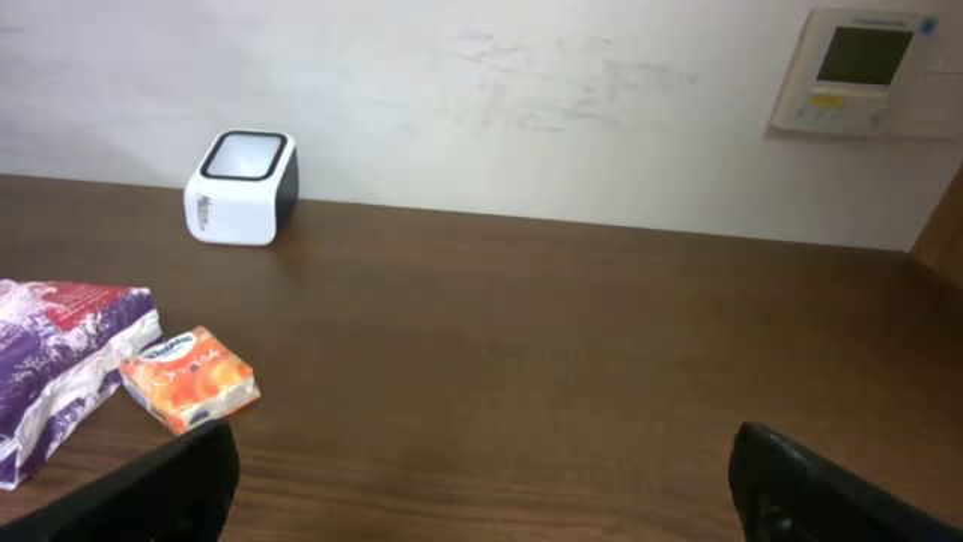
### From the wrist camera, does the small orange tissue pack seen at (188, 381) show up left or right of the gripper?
left

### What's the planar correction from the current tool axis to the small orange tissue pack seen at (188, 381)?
left by 17.8 centimetres; down by 11.4 centimetres

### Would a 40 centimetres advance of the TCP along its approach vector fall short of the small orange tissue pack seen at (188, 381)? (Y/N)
N

